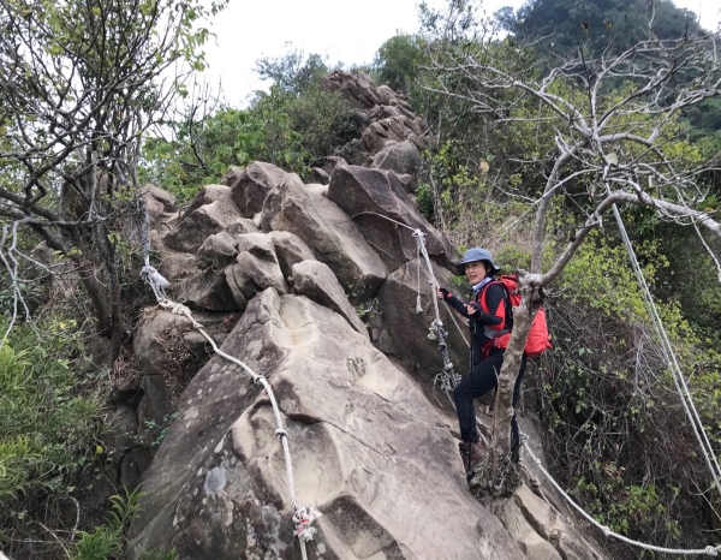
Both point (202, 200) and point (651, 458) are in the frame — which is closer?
point (651, 458)

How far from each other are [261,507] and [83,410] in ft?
7.19

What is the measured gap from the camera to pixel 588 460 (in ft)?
19.8

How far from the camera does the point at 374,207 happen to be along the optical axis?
6832 mm

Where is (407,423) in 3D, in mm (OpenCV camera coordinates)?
(391, 1183, 4109)

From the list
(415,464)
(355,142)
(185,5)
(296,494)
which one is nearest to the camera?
(296,494)

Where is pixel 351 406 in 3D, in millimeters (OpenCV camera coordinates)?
(-69, 970, 3814)

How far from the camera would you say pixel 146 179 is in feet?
29.4

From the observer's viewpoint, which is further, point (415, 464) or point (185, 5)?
point (185, 5)

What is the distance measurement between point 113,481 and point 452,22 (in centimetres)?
1092

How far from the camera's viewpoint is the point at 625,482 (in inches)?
242

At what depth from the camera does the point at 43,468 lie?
368cm

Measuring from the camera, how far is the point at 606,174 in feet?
9.80

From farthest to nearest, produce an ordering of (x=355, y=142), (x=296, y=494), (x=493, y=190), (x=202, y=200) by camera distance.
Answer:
(x=355, y=142)
(x=493, y=190)
(x=202, y=200)
(x=296, y=494)

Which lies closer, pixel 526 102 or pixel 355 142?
pixel 526 102

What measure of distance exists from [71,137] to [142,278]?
1.96 meters

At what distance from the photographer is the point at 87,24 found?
4906mm

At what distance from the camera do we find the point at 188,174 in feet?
37.0

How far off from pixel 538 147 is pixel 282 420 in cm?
844

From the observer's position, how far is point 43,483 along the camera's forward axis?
3.48 m

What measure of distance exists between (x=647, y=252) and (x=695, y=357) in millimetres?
2024

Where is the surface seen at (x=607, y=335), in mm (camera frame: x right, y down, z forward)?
(3268, 740, 6602)

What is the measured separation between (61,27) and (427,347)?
510 centimetres
